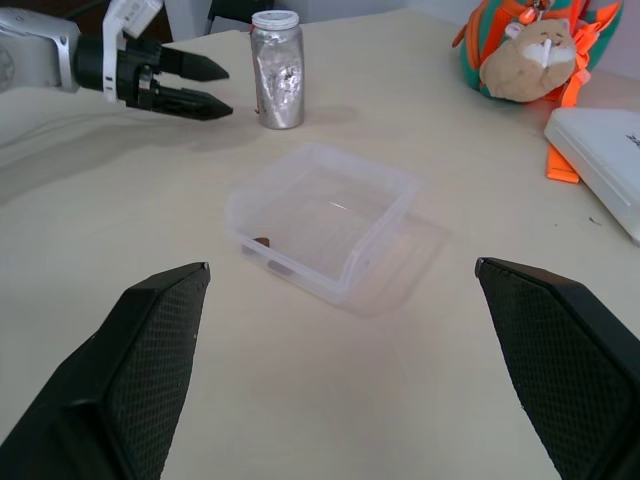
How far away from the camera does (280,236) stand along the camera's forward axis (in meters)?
0.293

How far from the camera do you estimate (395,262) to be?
0.277 meters

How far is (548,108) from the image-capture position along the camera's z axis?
18.18 inches

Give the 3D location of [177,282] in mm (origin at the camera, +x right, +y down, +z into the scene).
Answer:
(-29, 9, 83)

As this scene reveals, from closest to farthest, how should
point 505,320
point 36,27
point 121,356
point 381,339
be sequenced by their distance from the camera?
point 121,356 < point 505,320 < point 381,339 < point 36,27

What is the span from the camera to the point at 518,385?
8.3 cm

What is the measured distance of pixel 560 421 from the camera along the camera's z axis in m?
0.069

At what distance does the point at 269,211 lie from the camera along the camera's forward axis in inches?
12.34

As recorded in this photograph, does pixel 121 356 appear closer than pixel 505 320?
Yes

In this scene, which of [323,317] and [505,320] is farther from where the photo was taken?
[323,317]

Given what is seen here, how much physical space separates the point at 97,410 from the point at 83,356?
0.011m

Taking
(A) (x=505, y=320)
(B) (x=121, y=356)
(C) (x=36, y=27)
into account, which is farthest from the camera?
(C) (x=36, y=27)

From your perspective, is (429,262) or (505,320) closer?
(505,320)

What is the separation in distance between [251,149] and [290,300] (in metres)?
0.190

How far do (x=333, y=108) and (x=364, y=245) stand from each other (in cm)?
25.7

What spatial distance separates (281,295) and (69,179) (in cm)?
23.2

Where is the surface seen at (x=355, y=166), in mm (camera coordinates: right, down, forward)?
(36, -63, 345)

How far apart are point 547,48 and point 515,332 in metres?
0.399

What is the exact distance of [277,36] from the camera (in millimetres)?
353

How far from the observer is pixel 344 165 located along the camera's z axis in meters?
0.350

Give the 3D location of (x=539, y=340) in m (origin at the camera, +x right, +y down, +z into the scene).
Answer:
(0.044, 0.020, 0.076)

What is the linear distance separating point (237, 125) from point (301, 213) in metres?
0.165

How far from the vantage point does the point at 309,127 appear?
0.422 meters
